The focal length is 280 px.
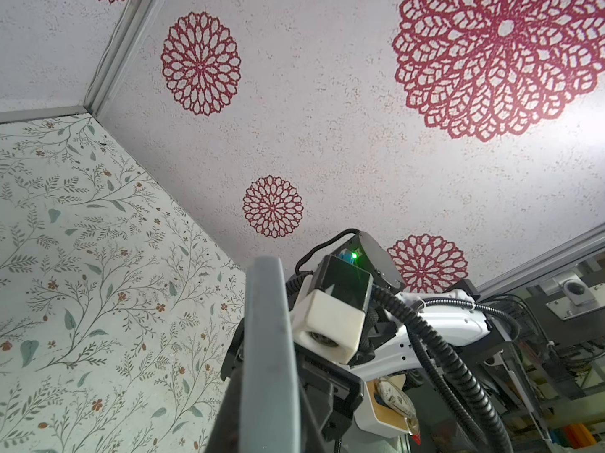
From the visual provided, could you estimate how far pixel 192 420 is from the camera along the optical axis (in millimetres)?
458

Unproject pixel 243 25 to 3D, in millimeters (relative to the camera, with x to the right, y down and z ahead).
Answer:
(-135, -420, 609)

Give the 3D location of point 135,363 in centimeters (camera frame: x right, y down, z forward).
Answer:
(-27.5, 21.1, 43.2)

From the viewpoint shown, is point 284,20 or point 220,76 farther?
point 220,76

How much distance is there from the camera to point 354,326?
6.04 inches

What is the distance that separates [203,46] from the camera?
63.3 centimetres

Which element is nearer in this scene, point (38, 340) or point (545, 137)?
point (38, 340)

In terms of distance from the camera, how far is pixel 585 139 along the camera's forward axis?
0.639 meters

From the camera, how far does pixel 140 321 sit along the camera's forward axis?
0.476 meters

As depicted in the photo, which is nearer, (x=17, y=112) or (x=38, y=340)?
(x=38, y=340)

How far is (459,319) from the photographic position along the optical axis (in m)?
0.410

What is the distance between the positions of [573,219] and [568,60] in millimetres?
308

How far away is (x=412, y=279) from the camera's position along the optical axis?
0.810 m

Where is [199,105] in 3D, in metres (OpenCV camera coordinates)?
(-0.267, -0.292, 0.688)

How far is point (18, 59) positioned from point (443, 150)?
884 mm

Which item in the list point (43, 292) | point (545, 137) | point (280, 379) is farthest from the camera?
point (545, 137)

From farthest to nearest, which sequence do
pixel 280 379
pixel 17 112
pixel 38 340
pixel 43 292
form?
1. pixel 17 112
2. pixel 43 292
3. pixel 38 340
4. pixel 280 379

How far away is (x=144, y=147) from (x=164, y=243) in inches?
12.33

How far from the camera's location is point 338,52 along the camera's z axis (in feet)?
2.014

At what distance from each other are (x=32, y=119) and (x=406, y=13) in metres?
0.801

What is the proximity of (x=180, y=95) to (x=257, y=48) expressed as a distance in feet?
0.747

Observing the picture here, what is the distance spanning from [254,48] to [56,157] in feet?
1.572

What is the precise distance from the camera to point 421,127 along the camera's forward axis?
65.7cm
